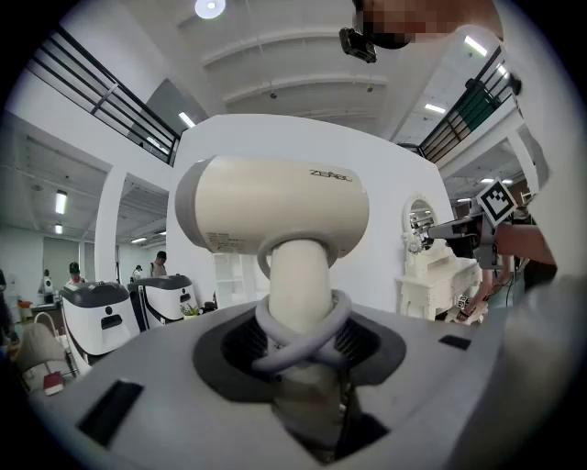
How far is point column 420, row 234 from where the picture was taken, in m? 1.235
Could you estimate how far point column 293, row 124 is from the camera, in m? 1.600
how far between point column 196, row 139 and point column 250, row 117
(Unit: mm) 1000
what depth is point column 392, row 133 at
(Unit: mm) 4074
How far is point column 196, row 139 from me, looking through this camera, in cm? 176.4
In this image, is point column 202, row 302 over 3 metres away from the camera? no
